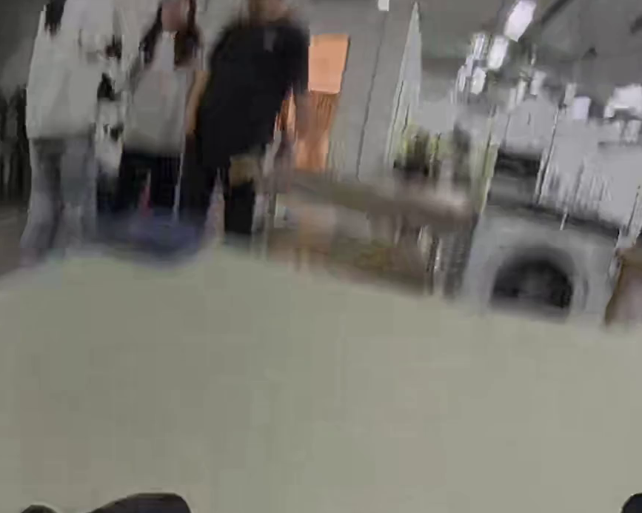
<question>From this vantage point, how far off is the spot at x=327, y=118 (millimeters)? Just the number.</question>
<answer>6476</answer>
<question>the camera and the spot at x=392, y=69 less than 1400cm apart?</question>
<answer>Yes</answer>
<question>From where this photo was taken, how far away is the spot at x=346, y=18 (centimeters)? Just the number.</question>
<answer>596.1</answer>
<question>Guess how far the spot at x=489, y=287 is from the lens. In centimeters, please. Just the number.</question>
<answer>155.9</answer>
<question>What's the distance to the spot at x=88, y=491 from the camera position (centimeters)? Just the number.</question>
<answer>35.1</answer>
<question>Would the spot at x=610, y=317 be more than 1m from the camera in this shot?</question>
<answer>Yes</answer>
